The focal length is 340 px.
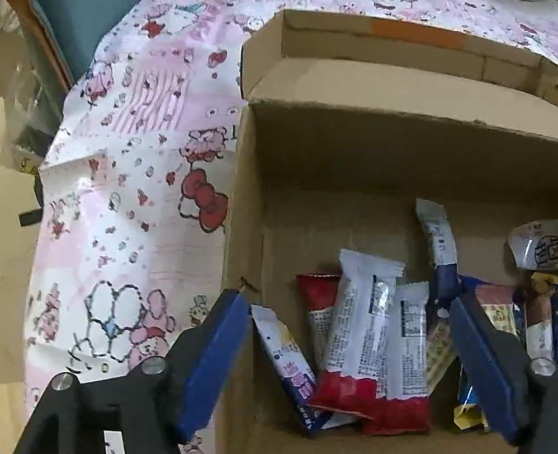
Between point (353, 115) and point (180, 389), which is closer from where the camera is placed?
point (180, 389)

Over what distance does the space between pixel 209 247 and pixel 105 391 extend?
0.202 metres

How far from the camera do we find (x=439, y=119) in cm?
15.7

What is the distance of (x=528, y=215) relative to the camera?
0.782 feet

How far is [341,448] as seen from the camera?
16.6cm

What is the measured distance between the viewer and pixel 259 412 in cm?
20.6

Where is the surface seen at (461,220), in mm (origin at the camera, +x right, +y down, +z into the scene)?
(142, -4, 244)

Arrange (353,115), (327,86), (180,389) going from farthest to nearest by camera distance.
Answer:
1. (327,86)
2. (353,115)
3. (180,389)

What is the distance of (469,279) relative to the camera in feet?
0.711

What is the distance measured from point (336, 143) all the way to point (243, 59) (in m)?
0.070

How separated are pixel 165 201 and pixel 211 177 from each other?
46 millimetres

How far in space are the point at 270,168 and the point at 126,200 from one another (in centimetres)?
15.6

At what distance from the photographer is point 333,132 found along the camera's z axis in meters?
0.179

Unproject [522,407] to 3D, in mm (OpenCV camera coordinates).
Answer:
(52, 43, 56)

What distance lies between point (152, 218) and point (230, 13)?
13.88 inches

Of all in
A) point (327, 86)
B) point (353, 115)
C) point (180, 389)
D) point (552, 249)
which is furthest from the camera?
point (552, 249)

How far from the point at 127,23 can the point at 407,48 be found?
44.4cm

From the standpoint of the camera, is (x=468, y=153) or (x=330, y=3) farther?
(x=330, y=3)

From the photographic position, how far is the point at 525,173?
192mm

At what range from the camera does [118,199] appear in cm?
29.9

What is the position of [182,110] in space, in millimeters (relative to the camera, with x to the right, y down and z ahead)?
(-112, -127, 362)

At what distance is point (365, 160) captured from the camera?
20.6 centimetres

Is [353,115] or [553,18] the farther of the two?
[553,18]
